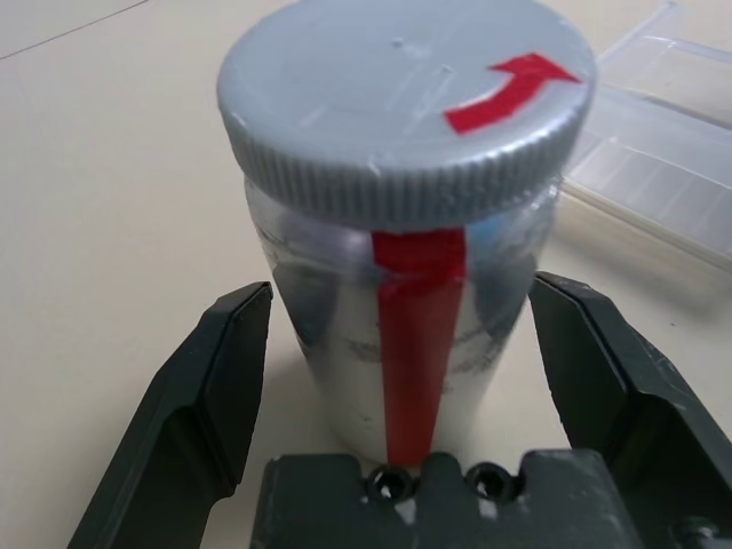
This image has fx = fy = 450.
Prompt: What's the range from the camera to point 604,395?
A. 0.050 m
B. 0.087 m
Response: B

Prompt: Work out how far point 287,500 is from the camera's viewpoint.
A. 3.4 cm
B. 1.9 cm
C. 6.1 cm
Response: C

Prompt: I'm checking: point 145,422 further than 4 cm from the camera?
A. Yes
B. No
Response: A

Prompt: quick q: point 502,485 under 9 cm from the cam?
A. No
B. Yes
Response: B

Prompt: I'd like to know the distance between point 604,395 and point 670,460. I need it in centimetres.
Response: 1.5 cm

